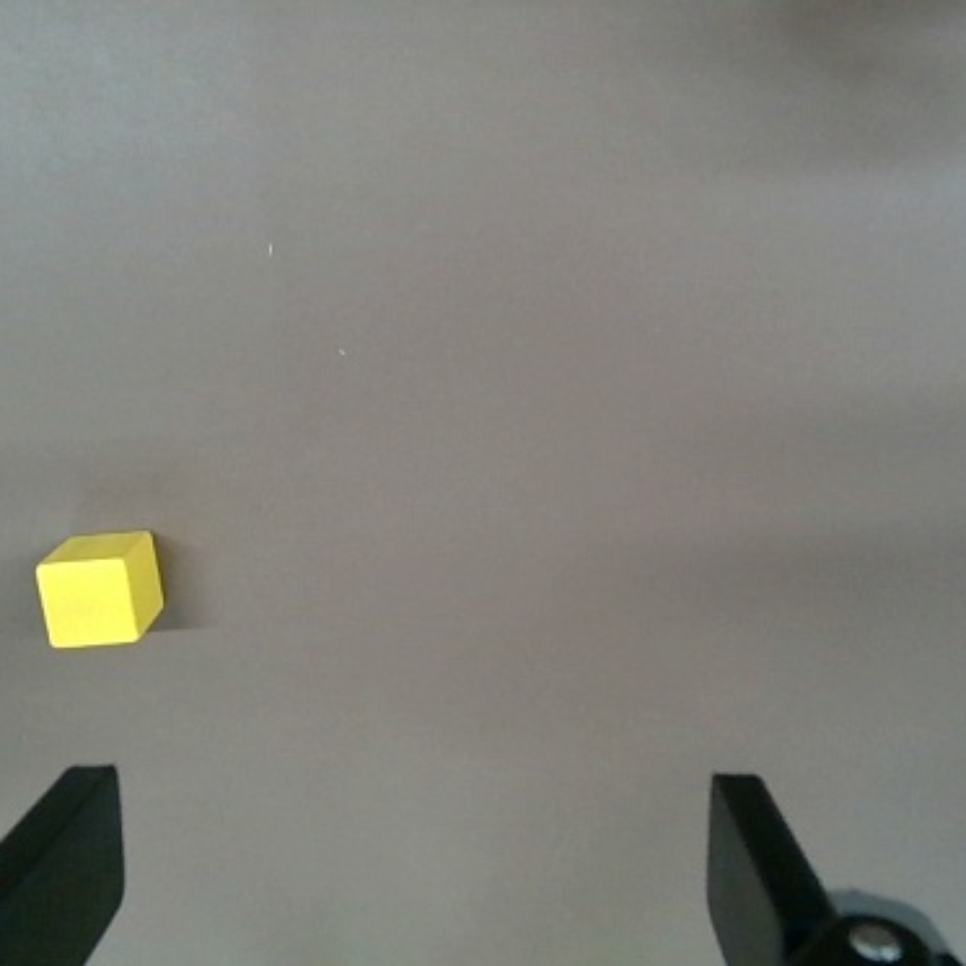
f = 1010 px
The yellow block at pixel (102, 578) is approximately 2.5 inches in width.
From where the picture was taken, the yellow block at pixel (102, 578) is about 21.1 inches away.
